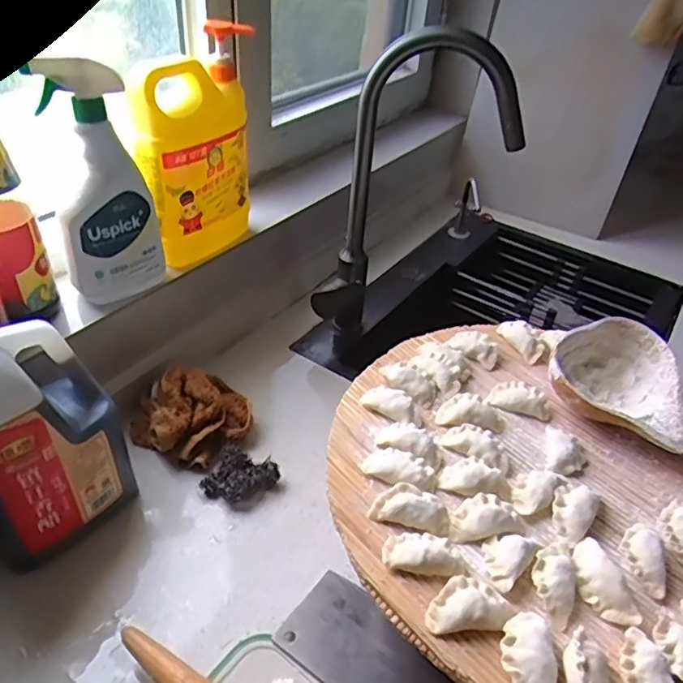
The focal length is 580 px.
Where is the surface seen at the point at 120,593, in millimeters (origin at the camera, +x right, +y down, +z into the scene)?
(-210, 239, 545)

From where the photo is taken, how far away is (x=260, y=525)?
2.045 ft

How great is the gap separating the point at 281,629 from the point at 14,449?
277 millimetres

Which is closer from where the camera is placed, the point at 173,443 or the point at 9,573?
the point at 9,573

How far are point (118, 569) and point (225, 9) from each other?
686 mm

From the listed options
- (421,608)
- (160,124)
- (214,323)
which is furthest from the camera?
(214,323)

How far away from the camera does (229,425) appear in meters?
0.696

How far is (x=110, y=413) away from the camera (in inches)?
22.21

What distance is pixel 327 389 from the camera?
0.836 m

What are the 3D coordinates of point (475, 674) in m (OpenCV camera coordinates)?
(0.093, 0.232, 0.400)

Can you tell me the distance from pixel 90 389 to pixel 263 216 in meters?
0.547

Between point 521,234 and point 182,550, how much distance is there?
2.922ft

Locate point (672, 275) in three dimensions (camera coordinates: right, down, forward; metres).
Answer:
(0.775, -0.155, 1.349)

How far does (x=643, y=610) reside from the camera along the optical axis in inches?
17.75

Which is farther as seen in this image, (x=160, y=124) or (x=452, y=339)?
(x=452, y=339)

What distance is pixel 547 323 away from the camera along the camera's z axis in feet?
3.485

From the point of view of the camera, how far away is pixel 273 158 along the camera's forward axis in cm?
96.0

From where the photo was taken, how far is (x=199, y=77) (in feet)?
2.122

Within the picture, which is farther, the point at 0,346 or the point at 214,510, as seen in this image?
the point at 214,510

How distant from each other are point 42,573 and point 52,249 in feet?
1.096

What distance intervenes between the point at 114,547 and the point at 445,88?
3.377ft

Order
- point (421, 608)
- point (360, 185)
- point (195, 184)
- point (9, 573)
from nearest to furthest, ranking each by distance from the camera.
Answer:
point (421, 608) < point (9, 573) < point (195, 184) < point (360, 185)

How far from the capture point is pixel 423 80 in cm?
124.1
